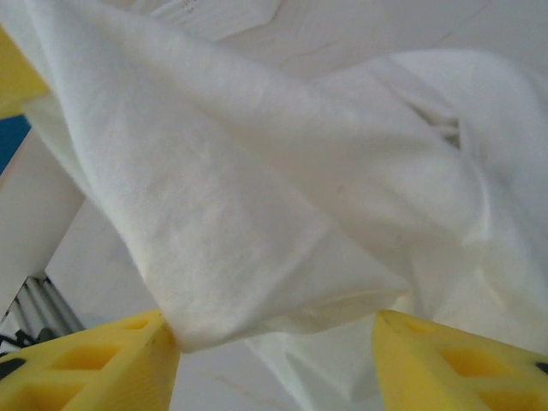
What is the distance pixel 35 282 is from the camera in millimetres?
626

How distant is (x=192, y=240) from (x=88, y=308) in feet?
1.50

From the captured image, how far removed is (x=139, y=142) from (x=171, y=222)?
20 millimetres

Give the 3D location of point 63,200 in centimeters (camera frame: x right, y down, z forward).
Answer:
(-41.3, -0.9, 66.1)

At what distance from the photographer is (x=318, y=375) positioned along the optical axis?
0.21m

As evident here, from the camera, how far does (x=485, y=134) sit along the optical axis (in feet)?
0.72

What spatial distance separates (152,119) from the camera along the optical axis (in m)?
0.08

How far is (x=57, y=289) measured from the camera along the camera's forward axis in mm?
544

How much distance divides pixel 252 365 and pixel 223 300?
202mm

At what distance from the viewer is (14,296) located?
2.104ft

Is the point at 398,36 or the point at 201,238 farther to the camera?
the point at 398,36

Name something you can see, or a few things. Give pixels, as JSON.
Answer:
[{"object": "t-shirt", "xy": [258, 197]}]

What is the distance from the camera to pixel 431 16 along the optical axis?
0.980ft

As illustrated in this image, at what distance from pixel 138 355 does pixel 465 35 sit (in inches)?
12.49

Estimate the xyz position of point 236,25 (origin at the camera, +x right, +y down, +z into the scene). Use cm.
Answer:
(-5.4, -27.3, 50.6)

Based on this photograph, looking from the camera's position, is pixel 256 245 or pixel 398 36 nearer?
pixel 256 245

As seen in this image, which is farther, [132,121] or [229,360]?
[229,360]

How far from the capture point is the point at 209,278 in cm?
7.8
